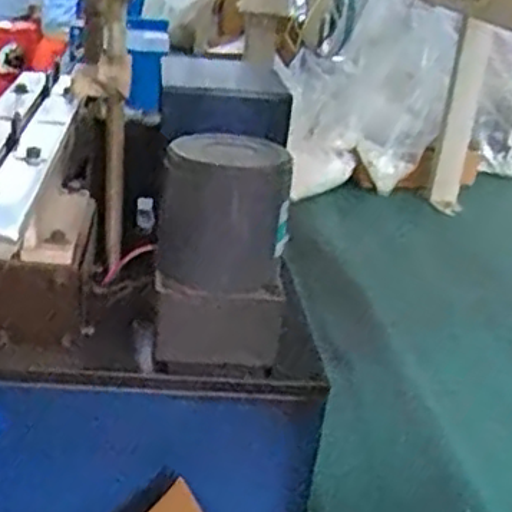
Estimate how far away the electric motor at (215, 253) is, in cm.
51.7
